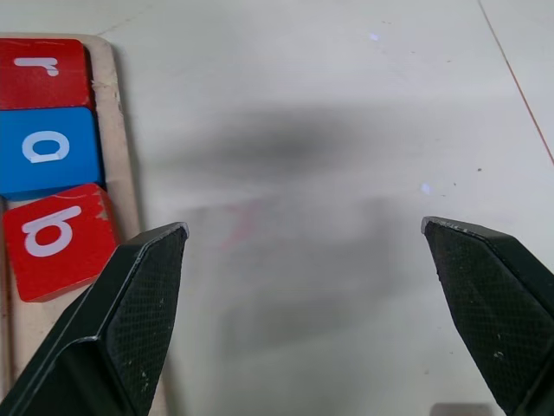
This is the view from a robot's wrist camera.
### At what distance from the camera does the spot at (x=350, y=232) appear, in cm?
14.3

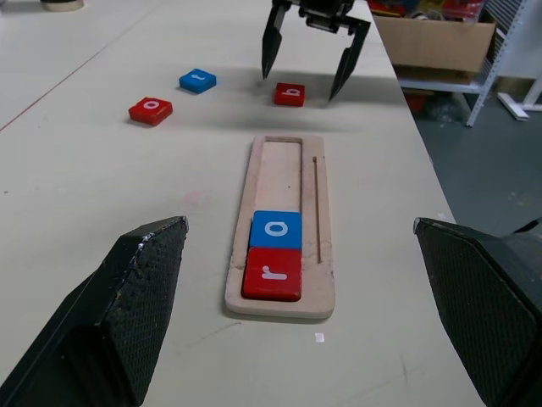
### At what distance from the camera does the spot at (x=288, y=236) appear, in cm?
22.6

